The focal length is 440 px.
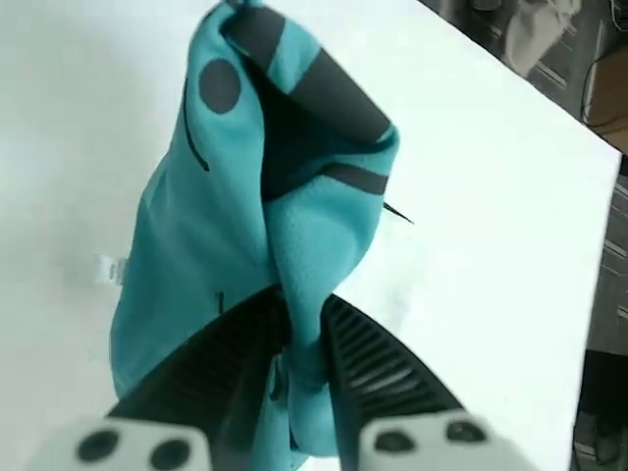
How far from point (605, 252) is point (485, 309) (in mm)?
1286

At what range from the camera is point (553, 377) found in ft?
1.41

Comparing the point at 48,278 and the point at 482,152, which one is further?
the point at 482,152

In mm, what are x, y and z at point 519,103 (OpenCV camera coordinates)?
(196, -132, 443)

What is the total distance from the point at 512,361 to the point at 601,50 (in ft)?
5.77

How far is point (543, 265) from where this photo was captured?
1.434 ft

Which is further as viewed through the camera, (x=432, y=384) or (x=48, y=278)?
(x=48, y=278)

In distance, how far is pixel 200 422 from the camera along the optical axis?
3.23 inches

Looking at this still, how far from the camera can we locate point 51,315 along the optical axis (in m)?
0.26

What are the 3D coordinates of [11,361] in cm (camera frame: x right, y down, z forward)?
(-18.0, 7.2, 25.4)

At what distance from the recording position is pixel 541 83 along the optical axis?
1.53 meters

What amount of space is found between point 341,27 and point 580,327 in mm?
371

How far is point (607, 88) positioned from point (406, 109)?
1.65 meters

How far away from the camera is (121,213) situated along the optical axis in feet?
0.94

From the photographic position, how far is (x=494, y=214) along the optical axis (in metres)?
0.42

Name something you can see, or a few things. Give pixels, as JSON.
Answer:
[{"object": "teal shirt", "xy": [246, 217]}]

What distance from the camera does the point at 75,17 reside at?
0.28m

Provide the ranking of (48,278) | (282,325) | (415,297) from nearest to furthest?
(282,325) → (48,278) → (415,297)
